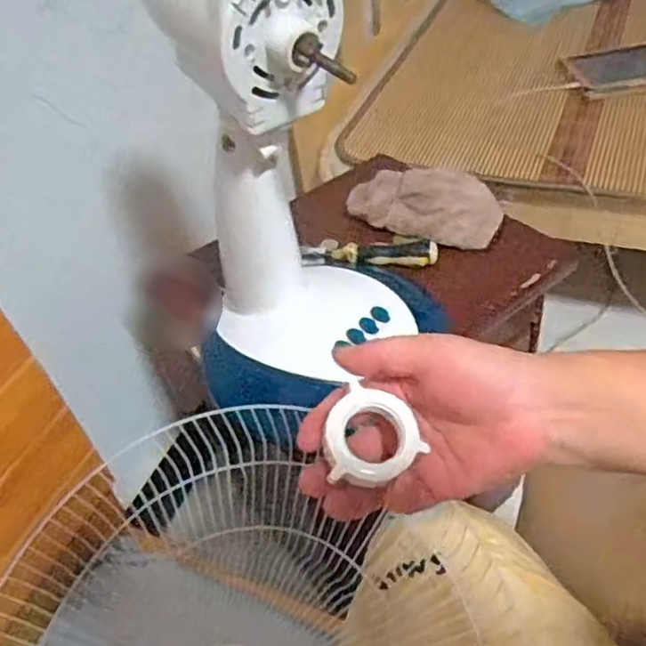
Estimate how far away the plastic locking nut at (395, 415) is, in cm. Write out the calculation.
Edges: (322, 447), (430, 447)
Physical span ≈ 5.6 cm
Span in pixels = 430 - 322 = 108 px
Focal length ≈ 670 px
Depth = focal length * physical span / span in pixels = 670 * 5.6 / 108 = 34.7 cm
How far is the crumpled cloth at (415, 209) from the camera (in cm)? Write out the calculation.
Edges: (353, 188), (501, 225)
Physical span ≈ 18.0 cm
Span in pixels = sqrt((501 - 353)^2 + (225 - 188)^2) = 153 px
Depth = focal length * physical span / span in pixels = 670 * 18.0 / 153 = 78.8 cm
